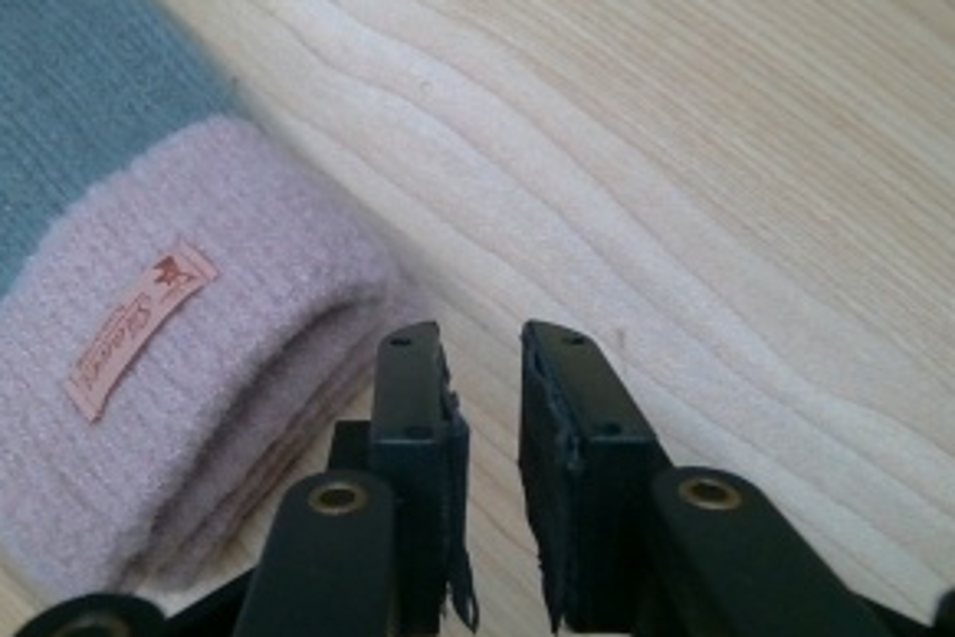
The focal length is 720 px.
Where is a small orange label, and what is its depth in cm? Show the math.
Pixel: (178, 274)
Edge pixels: (74, 399), (195, 253)
Span in pixels = sqrt((195 - 74)^2 + (399 - 253)^2) = 190 px
Actual span: about 3.2 cm
Distance = focal length * actual span / span in pixels = 720 * 3.2 / 190 = 12.1 cm
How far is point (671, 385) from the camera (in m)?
0.152
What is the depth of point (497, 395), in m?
0.151
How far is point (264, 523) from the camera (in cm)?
13.9
